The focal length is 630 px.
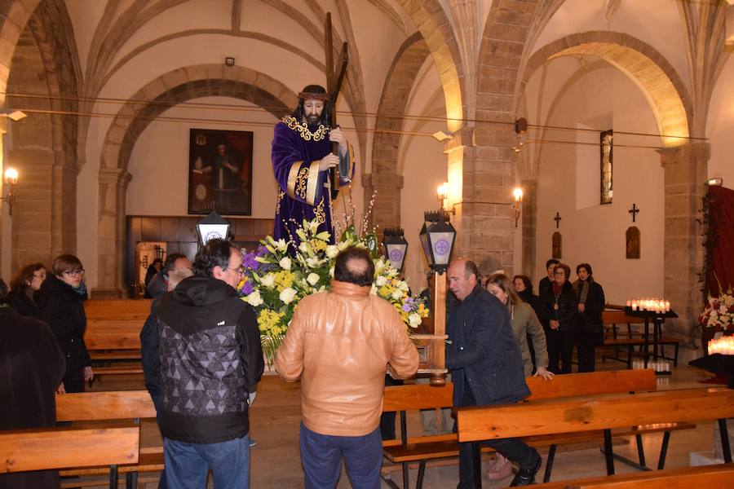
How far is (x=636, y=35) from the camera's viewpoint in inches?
450

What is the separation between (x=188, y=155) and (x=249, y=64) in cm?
369

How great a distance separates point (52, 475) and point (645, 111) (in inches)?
511

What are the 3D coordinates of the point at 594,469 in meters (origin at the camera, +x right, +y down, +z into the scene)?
(1.88, 1.86, 5.22)

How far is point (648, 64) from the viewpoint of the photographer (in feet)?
37.9

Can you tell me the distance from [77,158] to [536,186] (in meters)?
11.5

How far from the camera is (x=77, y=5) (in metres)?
12.9

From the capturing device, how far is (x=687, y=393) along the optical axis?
4176 mm

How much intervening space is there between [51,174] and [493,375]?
39.4ft

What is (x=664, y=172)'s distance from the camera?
12391 mm

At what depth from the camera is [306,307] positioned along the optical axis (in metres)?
2.93

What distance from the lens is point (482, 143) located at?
376 inches

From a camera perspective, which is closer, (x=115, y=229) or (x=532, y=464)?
(x=532, y=464)

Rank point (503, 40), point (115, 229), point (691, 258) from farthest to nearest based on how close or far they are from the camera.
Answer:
point (115, 229)
point (691, 258)
point (503, 40)

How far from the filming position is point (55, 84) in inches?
496

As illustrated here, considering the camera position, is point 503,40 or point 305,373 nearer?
point 305,373

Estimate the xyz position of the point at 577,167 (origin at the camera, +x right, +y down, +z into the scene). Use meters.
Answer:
(5.17, -1.89, 15.45)

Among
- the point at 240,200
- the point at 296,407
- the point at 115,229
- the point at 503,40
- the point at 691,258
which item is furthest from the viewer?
the point at 240,200

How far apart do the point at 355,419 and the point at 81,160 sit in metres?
13.4

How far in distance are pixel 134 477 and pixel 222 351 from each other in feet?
5.51

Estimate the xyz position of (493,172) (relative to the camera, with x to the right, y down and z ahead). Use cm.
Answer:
(193, -111, 965)

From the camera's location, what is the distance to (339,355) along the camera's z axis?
2.90 m

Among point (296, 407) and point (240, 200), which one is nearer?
point (296, 407)
